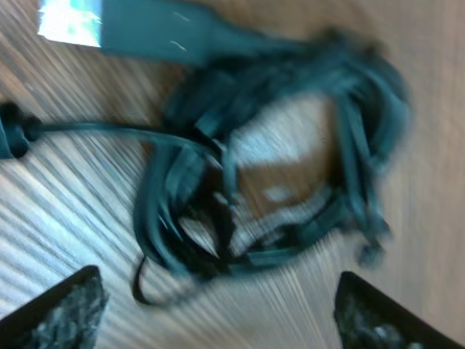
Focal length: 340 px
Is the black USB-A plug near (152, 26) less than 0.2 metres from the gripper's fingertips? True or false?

True.

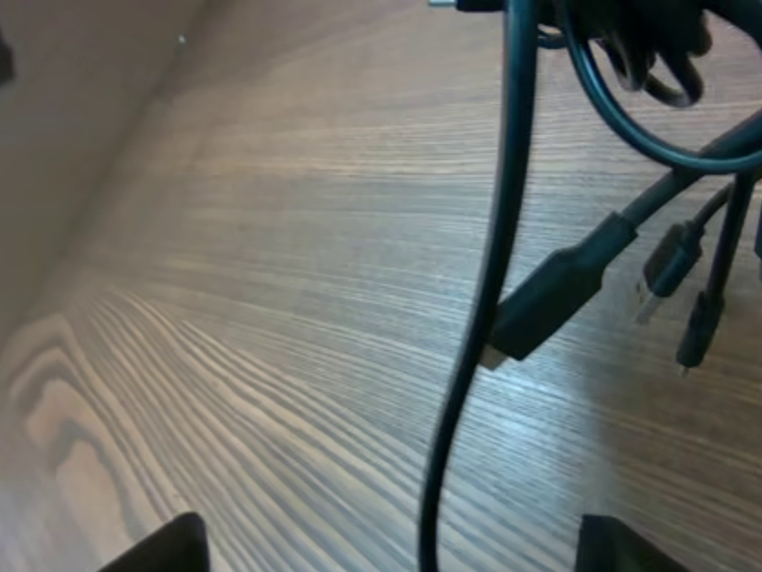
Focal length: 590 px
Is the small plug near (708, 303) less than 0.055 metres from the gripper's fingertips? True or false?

False.

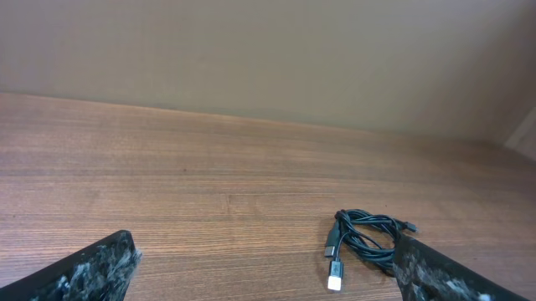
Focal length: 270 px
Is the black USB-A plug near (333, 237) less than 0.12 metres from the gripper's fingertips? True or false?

False.

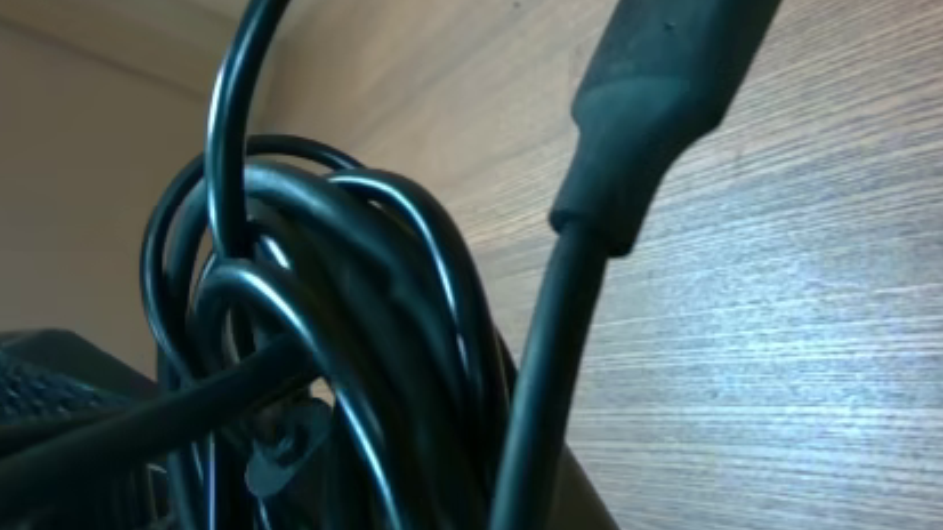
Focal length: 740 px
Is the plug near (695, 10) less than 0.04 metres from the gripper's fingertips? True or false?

False.

